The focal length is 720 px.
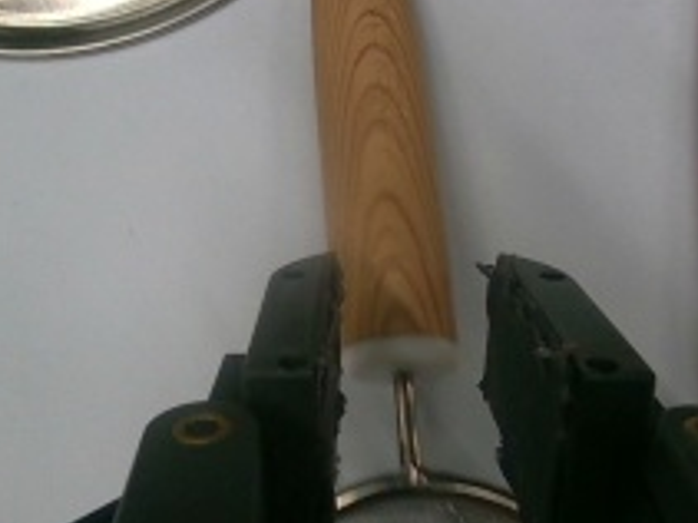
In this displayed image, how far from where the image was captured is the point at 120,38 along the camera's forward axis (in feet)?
0.540

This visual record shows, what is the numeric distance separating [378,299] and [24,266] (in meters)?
0.080

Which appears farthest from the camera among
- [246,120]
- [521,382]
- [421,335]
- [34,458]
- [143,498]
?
[246,120]

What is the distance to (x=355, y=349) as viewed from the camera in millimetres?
116

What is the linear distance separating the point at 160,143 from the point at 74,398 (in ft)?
0.188

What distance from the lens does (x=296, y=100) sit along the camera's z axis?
16.1 cm

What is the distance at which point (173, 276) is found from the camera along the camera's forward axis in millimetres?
149

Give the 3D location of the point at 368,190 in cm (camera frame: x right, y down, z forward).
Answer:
(0.3, -1.2, 12.5)

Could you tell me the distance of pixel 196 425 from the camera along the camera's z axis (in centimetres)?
7.2

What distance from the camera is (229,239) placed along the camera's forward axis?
5.96 inches

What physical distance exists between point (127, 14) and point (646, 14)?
0.118m

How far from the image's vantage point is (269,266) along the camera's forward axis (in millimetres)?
149

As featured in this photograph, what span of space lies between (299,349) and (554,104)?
0.340 feet

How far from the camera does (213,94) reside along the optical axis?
0.531ft

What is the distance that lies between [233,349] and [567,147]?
3.24 inches

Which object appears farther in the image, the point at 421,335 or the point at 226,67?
the point at 226,67

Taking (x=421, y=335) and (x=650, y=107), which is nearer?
(x=421, y=335)

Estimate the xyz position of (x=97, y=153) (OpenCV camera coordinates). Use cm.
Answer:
(-5.5, -2.4, 15.8)

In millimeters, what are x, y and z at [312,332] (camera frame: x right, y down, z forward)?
(-4, 8, 83)

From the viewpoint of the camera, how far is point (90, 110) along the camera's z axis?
0.530 ft

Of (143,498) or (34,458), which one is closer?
(143,498)

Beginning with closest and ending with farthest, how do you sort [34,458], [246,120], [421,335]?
1. [421,335]
2. [34,458]
3. [246,120]

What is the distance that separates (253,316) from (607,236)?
7.5cm
